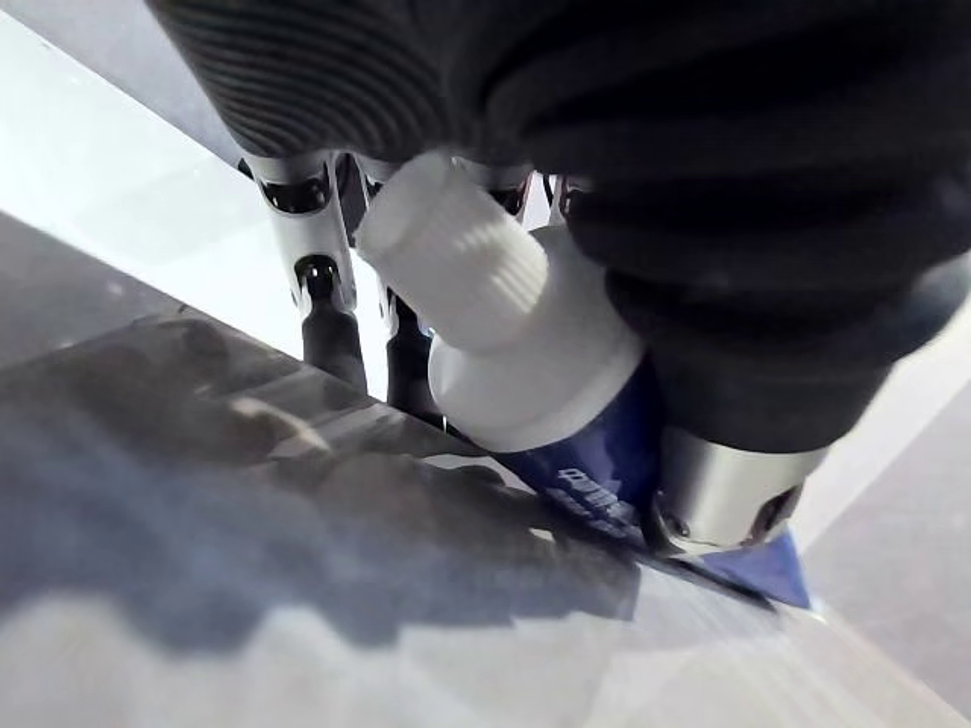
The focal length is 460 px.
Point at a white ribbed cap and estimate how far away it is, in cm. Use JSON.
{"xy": [449, 251], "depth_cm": 6.2}
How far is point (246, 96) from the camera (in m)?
0.060
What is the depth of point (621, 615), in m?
0.091
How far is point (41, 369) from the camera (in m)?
0.073
